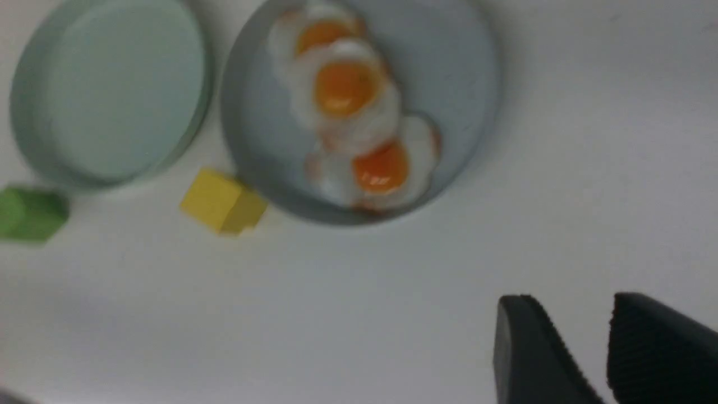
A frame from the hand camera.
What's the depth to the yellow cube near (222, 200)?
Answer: 325 mm
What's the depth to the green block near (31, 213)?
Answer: 377 mm
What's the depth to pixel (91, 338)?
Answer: 386 mm
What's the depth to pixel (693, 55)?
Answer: 283 mm
